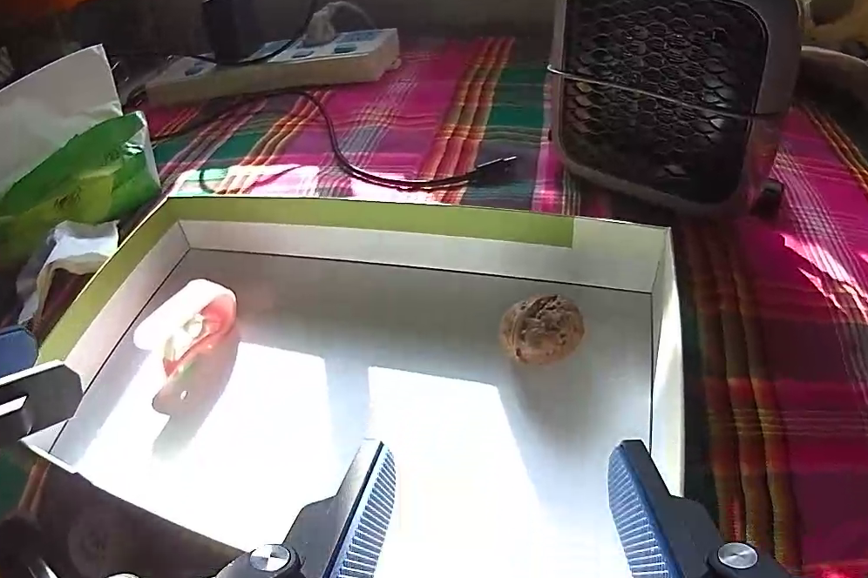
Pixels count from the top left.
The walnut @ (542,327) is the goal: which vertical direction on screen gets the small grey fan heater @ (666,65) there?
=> down
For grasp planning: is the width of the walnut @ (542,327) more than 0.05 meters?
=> no
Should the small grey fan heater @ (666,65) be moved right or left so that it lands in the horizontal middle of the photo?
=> left
